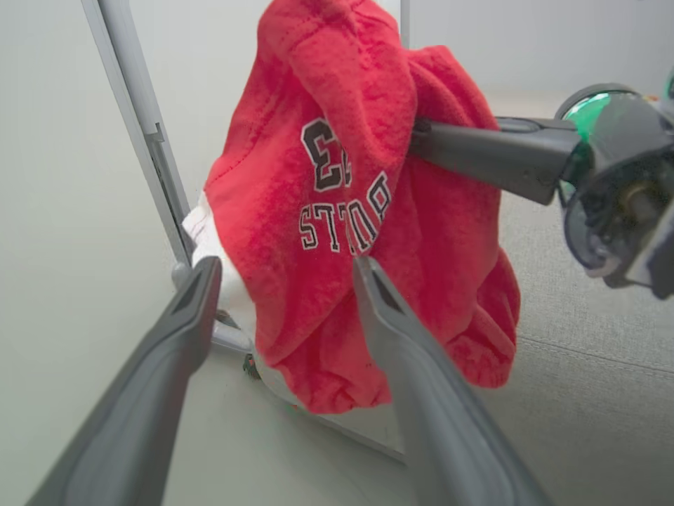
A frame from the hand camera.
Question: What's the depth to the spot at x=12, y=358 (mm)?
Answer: That's 414 millimeters.

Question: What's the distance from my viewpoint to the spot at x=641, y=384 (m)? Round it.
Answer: It's roughly 0.30 meters from the lens.

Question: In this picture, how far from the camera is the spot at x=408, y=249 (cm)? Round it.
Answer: Depth: 17 centimeters.

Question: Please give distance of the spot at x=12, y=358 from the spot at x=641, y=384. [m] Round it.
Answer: approx 0.70 meters

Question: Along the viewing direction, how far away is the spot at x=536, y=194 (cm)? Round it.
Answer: The depth is 14 centimeters.

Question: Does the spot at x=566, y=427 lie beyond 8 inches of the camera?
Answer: Yep

